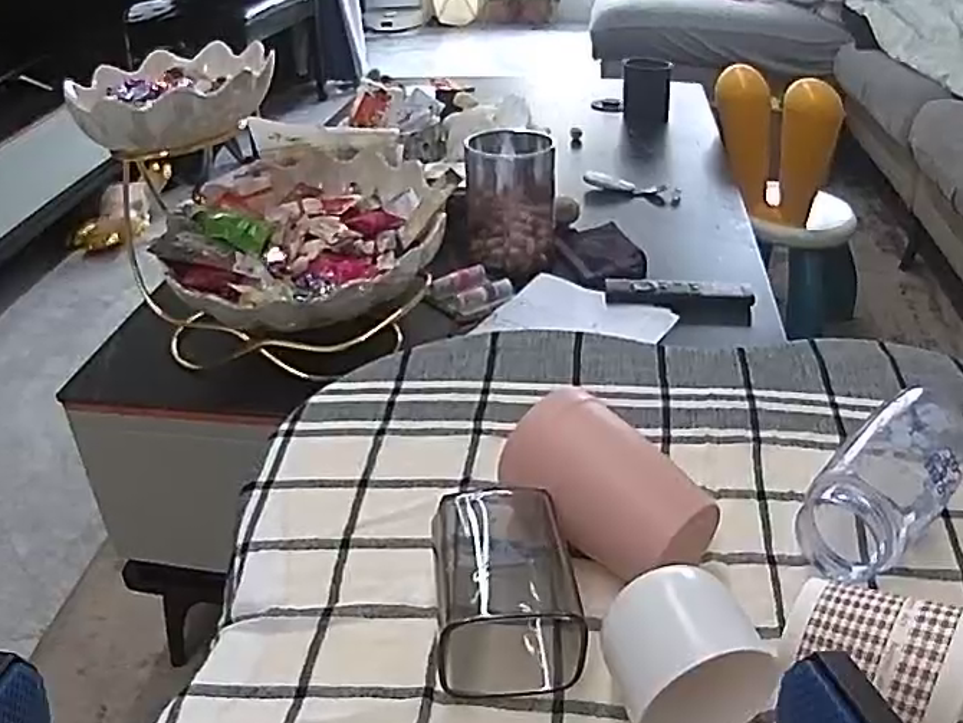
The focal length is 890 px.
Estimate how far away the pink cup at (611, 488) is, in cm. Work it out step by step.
True span ≈ 6.5 cm
Opposite edges: (567, 540), (650, 443)
Apparent span = sqrt((650 - 567)^2 + (540 - 443)^2) = 128 px
Depth = focal length * true span / apparent span = 890 * 6.5 / 128 = 45.2 cm
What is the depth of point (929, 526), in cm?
45.9
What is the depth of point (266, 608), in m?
0.45
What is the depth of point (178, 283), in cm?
77.5
